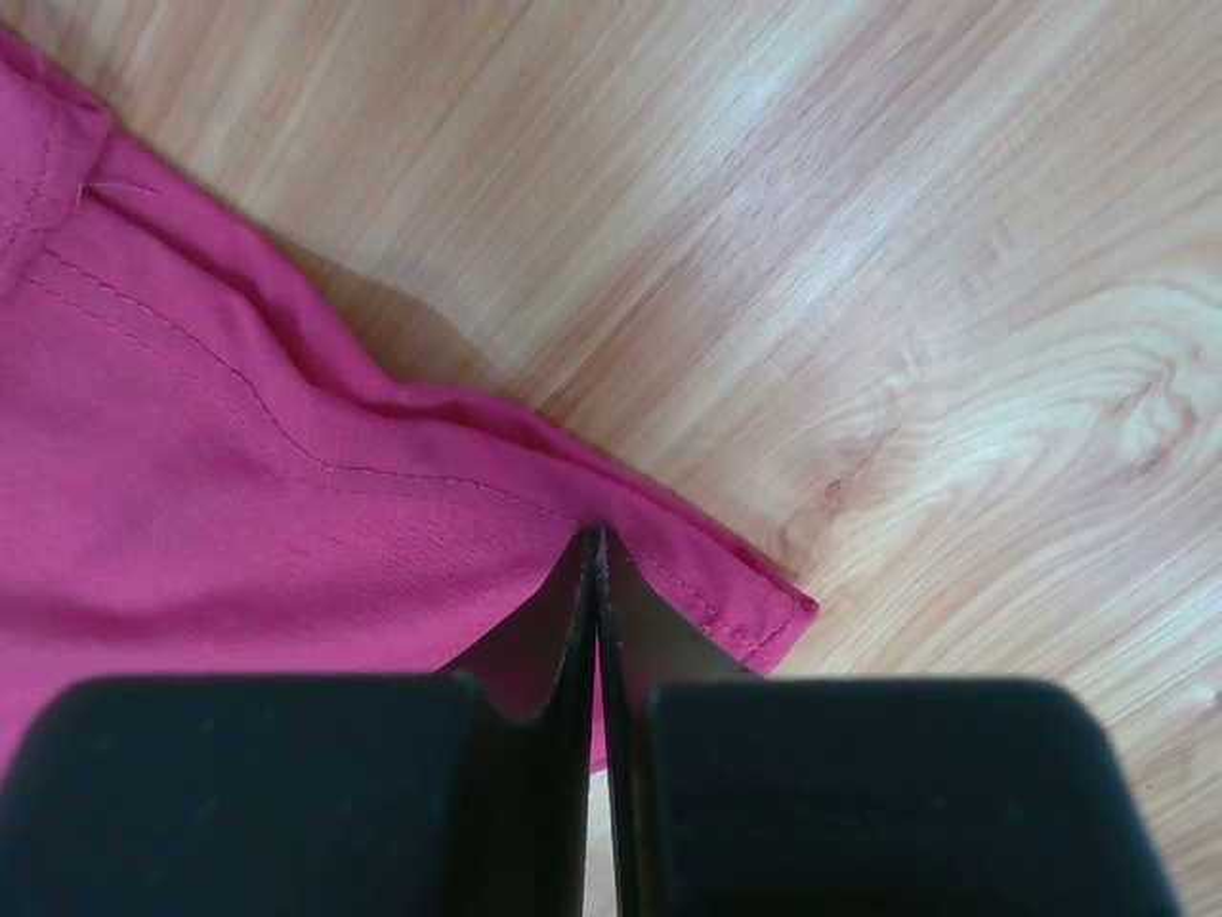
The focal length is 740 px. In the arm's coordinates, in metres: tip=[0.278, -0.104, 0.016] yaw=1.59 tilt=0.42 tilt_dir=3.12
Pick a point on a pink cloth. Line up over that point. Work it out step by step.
Pink cloth: at (231, 497)
Spot straight below the gripper: (597, 552)
Offset right in the picture ≈ -0.070 m
Offset up in the picture ≈ 0.014 m
Picture right, in the arm's axes = (cos(yaw), sin(yaw)) = (cos(1.59), sin(1.59)) = (-0.019, 1.000)
Picture up, in the arm's axes = (-sin(yaw), cos(yaw)) = (-1.000, -0.019)
Move = offset right × picture right + offset up × picture up = -0.070 × (-0.019, 1.000) + 0.014 × (-1.000, -0.019) = (-0.013, -0.070) m
New position = tip + move = (0.278, -0.104) + (-0.013, -0.070) = (0.265, -0.174) m
Distance to move = √((-0.013)² + (-0.070)²) = 0.071 m
Already lined up (within 0.02 m)? 0.071 ≥ 0.02, so no
